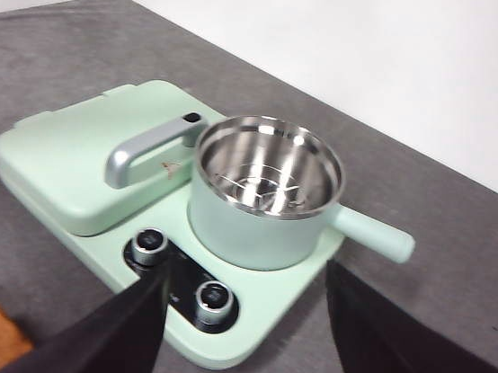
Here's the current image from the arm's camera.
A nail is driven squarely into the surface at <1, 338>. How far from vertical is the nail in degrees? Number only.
8
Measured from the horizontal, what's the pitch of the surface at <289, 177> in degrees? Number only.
59
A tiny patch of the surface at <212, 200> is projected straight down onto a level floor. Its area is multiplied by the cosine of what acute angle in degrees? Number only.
89
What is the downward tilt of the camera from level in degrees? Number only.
42
